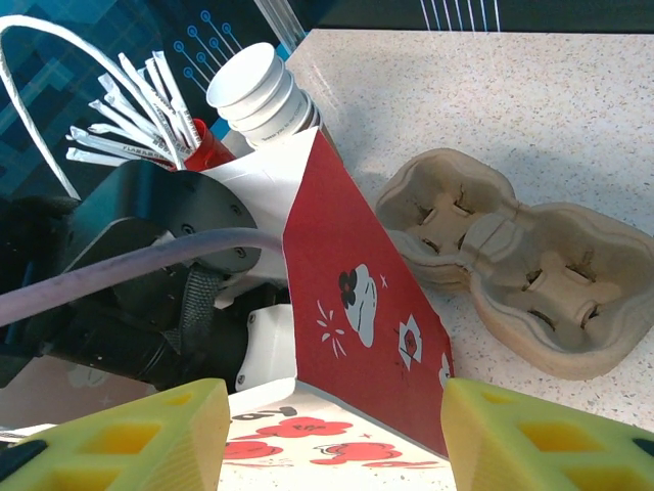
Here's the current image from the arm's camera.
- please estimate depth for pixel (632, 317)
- 9.2 in.
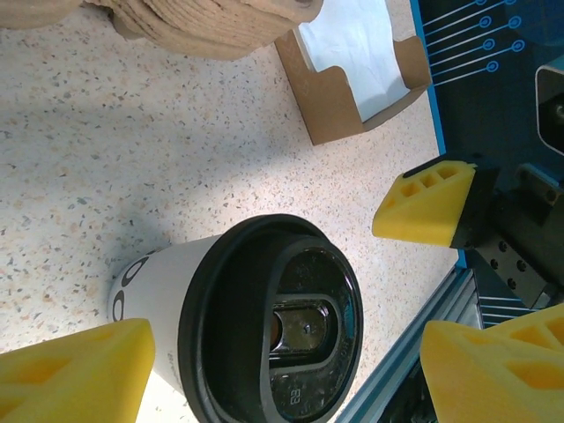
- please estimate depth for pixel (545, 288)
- 7.0 in.
